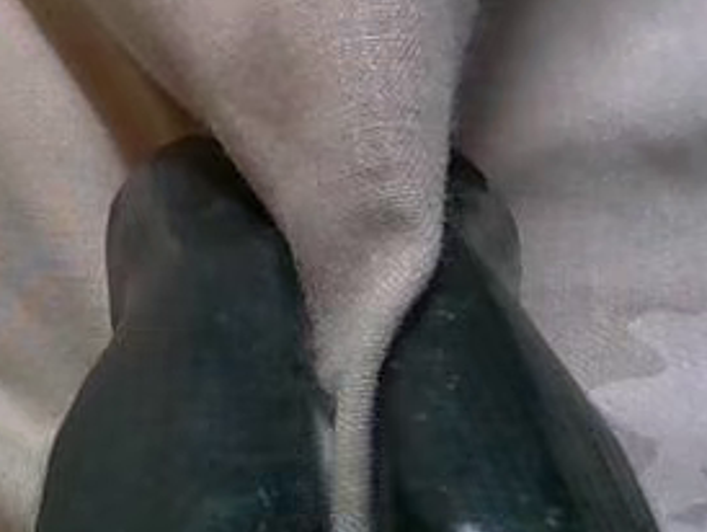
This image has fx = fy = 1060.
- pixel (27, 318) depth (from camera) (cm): 10.9
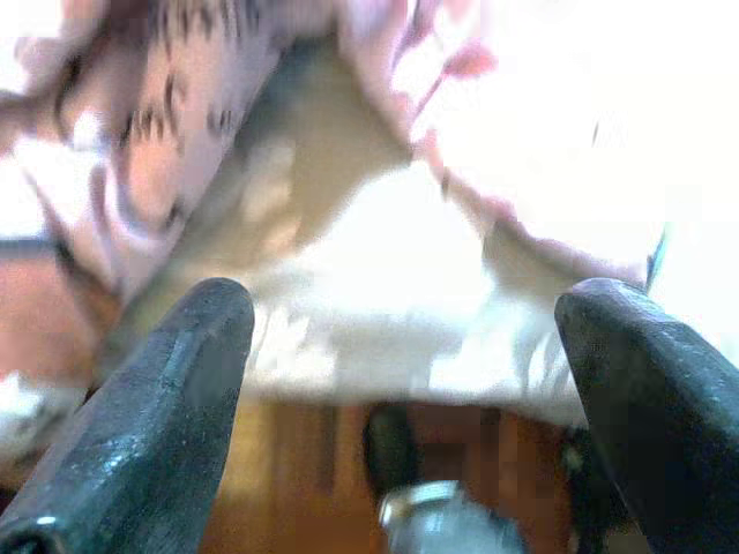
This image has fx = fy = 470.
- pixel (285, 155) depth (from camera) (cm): 21.7
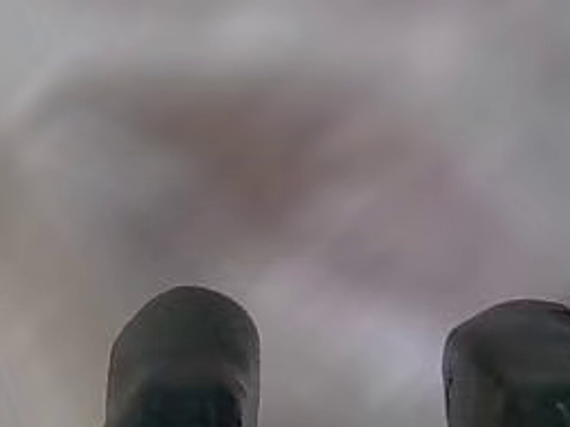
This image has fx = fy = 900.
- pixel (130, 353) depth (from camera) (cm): 8.4
